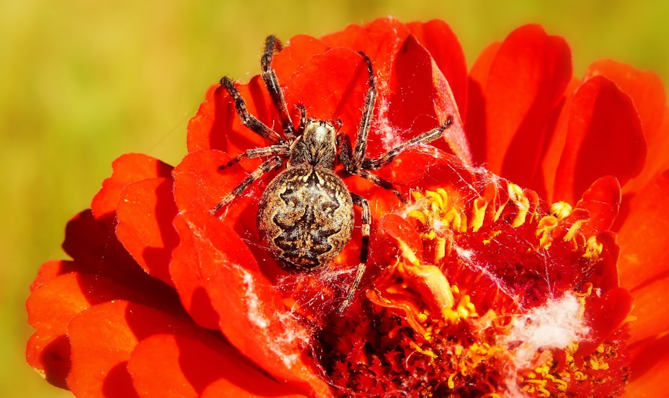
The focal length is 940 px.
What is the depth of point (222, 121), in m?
0.11
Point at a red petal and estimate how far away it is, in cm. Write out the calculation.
Pixel: (524, 102)
Endpoints: (511, 178), (538, 26)
Apparent size = √((538 − 511)² + (178 − 26)²) = 154 px
Real size ≈ 1.9 cm
Depth = focal length × real size / apparent size = 940 × 1.9 / 154 = 11.6 cm
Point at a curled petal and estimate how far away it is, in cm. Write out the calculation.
Pixel: (599, 139)
Endpoints: (571, 201), (617, 87)
Apparent size = √((617 − 571)² + (201 − 87)²) = 123 px
Real size ≈ 1.4 cm
Depth = focal length × real size / apparent size = 940 × 1.4 / 123 = 10.7 cm
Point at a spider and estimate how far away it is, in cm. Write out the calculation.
Pixel: (312, 178)
Endpoints: (272, 35), (340, 310)
Apparent size = √((340 − 272)² + (310 − 35)²) = 283 px
Real size ≈ 3.2 cm
Depth = focal length × real size / apparent size = 940 × 3.2 / 283 = 10.6 cm
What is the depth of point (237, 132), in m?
0.11
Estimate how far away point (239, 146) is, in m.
0.11
